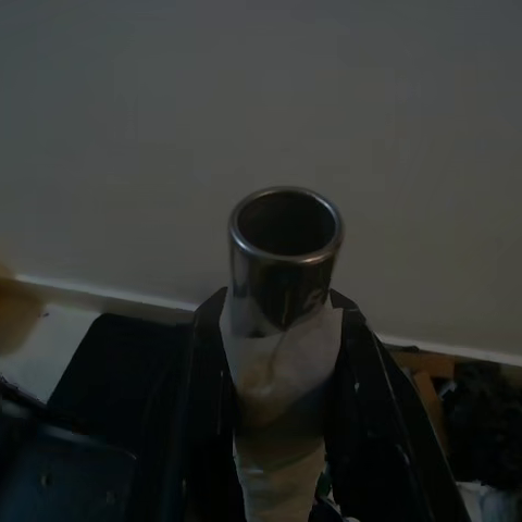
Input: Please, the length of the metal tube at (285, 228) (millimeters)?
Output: 23 millimeters
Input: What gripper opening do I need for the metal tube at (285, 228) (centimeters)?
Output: 1.5 centimeters
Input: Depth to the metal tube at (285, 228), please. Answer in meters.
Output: 0.071 meters
